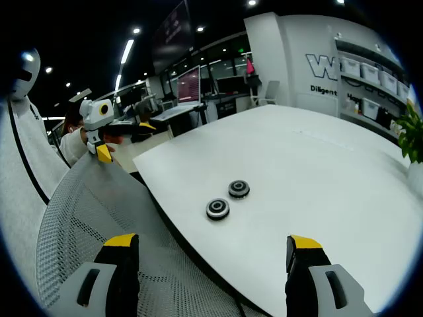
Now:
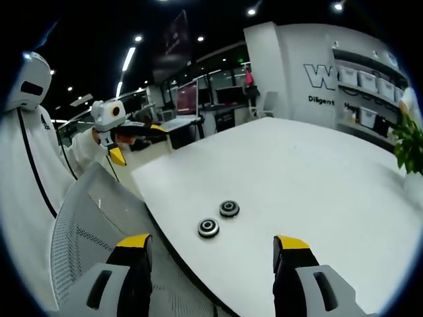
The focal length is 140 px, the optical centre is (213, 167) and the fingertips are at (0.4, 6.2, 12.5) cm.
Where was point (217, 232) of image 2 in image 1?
[227, 213]
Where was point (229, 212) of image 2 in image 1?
[239, 192]
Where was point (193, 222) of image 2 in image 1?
[201, 204]
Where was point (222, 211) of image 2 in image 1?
[231, 191]
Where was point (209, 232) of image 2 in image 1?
[219, 213]
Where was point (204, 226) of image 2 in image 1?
[213, 207]
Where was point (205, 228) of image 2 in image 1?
[215, 209]
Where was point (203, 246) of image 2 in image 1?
[213, 229]
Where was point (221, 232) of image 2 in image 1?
[231, 213]
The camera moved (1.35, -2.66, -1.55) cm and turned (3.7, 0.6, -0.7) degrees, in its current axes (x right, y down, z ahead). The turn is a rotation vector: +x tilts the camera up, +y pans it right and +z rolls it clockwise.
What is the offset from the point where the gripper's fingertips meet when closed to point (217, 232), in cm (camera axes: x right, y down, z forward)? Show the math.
Same point in image 1: (227, 213)
Lens distortion: small
Corrected for the turn = (227, 213) rotated by (-3.7, -0.6, 0.7) degrees = (225, 223)
Parallax in y = 223 − 232 = -9 px, too small to triangulate
Depth by eye ≈ 24.7 cm
Right of the camera ≈ 0.7 cm
Down from the camera ≈ 12.3 cm
Offset = (right, down, depth) − fingertips = (0.7, 12.3, 24.7) − (0.4, 6.2, 12.5) = (0.3, 6.1, 12.2) cm
Between the fingers? no
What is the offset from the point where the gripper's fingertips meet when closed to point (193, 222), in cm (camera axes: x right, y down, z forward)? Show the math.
Same point in image 1: (201, 204)
Lens distortion: small
Corrected for the turn = (201, 204) rotated by (-3.7, -0.6, 0.7) degrees = (199, 214)
Parallax in y = 214 − 222 = -8 px, too small to triangulate
Depth by eye ≈ 28.6 cm
Right of the camera ≈ -4.2 cm
Down from the camera ≈ 12.1 cm
Offset = (right, down, depth) − fingertips = (-4.2, 12.1, 28.6) − (0.4, 6.2, 12.5) = (-4.6, 5.9, 16.1) cm
Between the fingers? no
